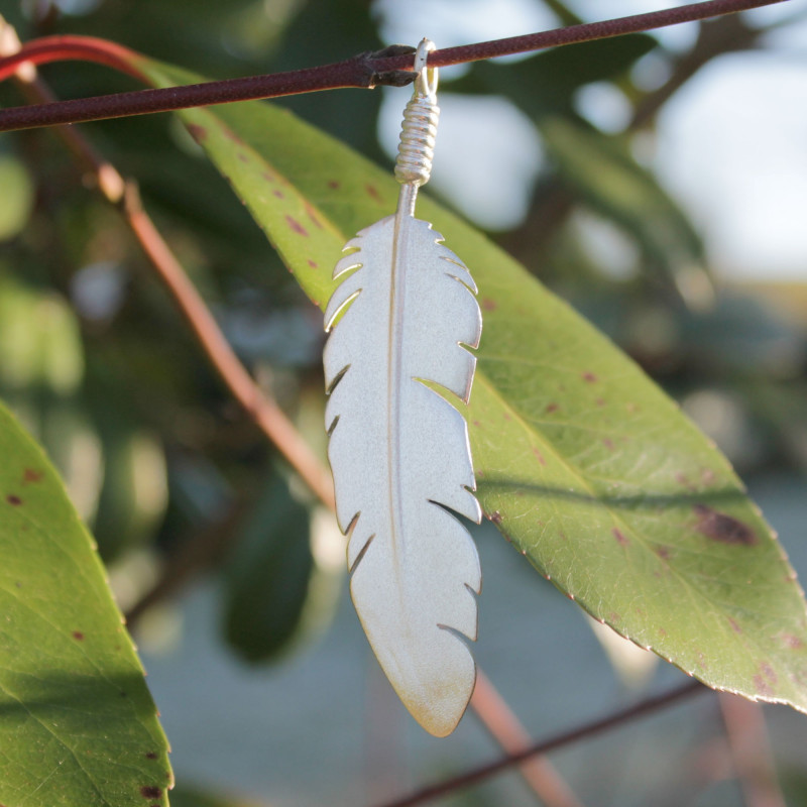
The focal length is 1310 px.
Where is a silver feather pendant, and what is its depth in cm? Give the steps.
Pixel: (410, 438)
Endpoints: (420, 44), (430, 730)
Size in pixels = √((430 - 420)² + (730 - 44)²) = 686 px
True size ≈ 5.3 cm
Depth = focal length · true size / size in pixels = 1310 · 5.3 / 686 = 10.1 cm
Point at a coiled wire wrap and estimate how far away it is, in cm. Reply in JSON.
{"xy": [417, 140], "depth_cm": 10.5}
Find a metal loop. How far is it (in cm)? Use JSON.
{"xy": [425, 71], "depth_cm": 10.2}
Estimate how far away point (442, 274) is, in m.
0.106
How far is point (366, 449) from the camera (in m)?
0.102
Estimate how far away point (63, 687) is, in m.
0.106
